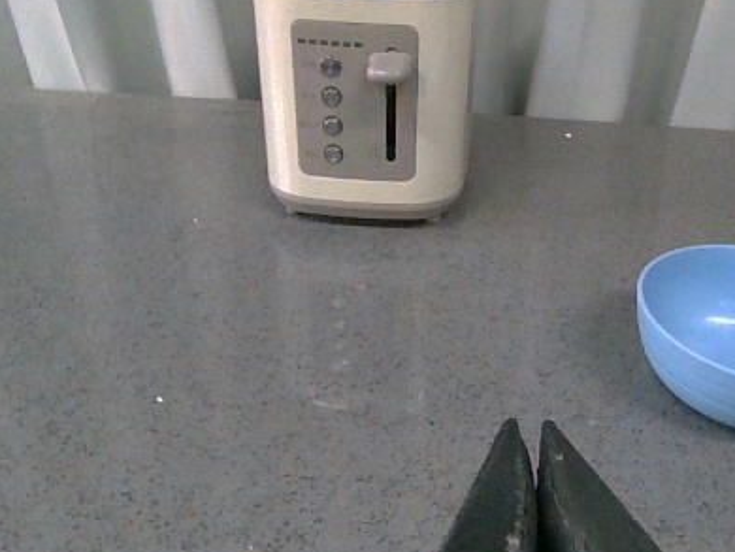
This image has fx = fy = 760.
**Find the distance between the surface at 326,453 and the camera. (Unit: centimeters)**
approx. 36.9 cm

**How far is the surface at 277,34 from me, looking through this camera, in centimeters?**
approx. 50.2 cm

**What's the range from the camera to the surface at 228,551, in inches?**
approx. 12.6 in

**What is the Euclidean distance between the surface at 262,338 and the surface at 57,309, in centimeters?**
approx. 13.5 cm

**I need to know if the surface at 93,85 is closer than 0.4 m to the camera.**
no

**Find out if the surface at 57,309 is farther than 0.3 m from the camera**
yes

